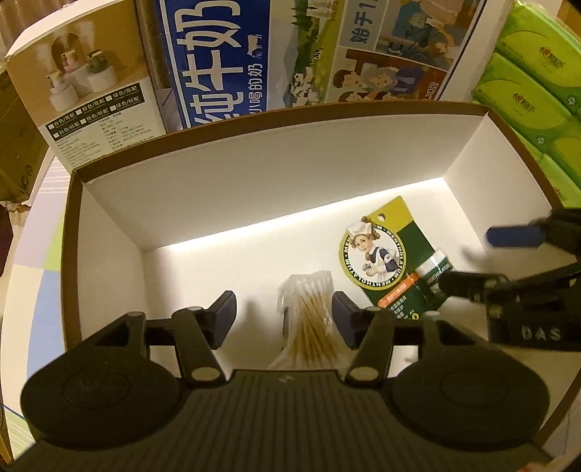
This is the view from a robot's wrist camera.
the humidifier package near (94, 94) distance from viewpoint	17.9cm
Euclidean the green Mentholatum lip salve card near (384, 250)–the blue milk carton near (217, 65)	22.3cm
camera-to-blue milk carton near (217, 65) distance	20.2cm
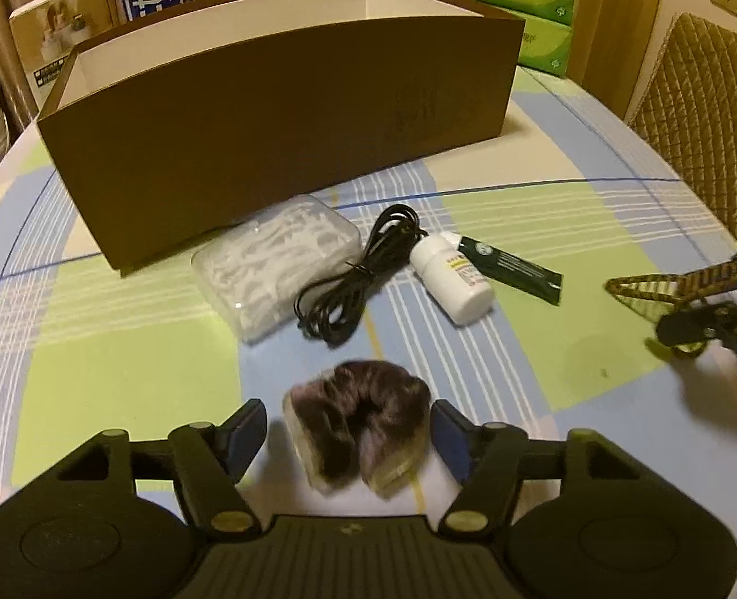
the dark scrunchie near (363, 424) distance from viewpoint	13.8cm
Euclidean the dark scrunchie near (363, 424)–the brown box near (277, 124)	17.5cm
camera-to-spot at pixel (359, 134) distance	25.4cm
